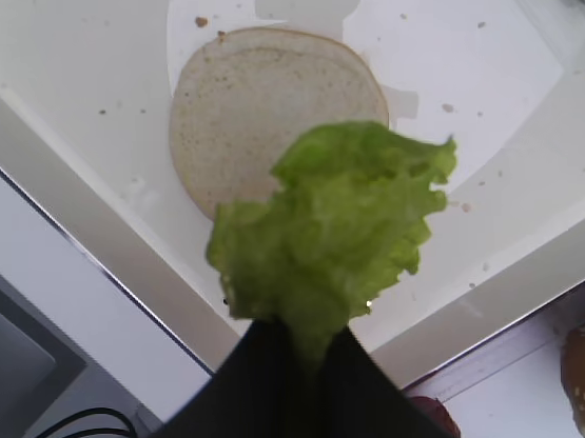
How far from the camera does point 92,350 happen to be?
272 mm

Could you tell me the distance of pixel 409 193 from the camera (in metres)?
0.109

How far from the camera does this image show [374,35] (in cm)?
20.2

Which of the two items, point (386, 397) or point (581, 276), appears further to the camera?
point (581, 276)

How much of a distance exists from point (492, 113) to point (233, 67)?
10.8cm

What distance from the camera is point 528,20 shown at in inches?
7.79

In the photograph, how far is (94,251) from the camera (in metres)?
0.220

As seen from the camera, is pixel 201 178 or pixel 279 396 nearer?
pixel 279 396

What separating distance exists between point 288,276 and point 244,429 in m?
0.039

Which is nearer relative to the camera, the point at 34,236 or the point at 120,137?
the point at 120,137

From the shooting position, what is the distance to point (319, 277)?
0.103 meters

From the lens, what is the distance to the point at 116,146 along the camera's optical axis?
0.225m

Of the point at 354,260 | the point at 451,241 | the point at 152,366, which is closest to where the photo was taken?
the point at 354,260

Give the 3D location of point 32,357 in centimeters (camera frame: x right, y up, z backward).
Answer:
(-23.4, -12.4, -47.6)

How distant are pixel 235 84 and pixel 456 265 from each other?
0.131 meters

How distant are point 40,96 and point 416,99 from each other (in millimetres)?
157

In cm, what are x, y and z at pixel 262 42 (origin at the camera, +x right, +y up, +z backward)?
(-1.1, 6.7, -19.4)

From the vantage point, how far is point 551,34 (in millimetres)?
199

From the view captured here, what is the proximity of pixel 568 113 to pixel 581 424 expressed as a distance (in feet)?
0.406

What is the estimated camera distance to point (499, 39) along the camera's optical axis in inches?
7.92

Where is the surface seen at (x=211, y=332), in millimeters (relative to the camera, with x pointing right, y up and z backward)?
(-39, -54, -251)

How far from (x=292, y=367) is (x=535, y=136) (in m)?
0.171

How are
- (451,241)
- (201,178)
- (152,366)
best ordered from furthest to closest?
(152,366), (451,241), (201,178)
